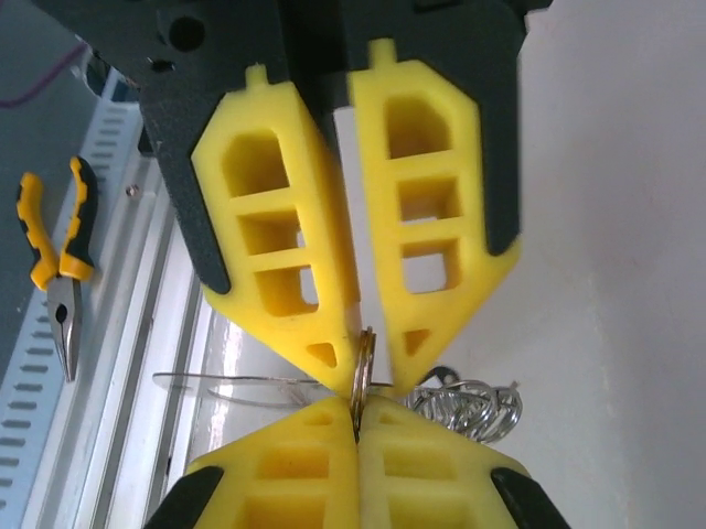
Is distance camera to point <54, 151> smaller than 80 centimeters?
yes
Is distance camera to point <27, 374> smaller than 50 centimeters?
yes
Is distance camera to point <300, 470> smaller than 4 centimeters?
no
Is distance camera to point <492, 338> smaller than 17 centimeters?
no
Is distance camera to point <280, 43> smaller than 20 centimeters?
yes
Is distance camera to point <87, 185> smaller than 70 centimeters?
yes
